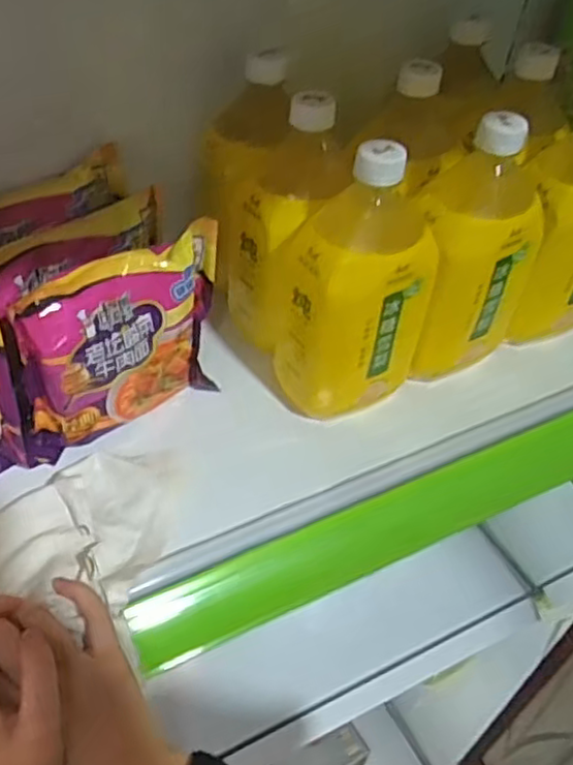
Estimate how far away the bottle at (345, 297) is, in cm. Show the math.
Edges: (363, 143), (352, 412)
True size ≈ 18.7 cm
Apparent size = √((363 − 352)² + (412 − 143)²) = 269 px
Focal length ≈ 710 px
Depth = focal length × true size / apparent size = 710 × 18.7 / 269 = 49.4 cm
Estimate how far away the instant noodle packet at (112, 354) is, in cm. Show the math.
Edges: (212, 220), (36, 462)
True size ≈ 21.1 cm
Apparent size = √((212 − 36)² + (462 − 220)²) = 299 px
Depth = focal length × true size / apparent size = 710 × 21.1 / 299 = 50.1 cm
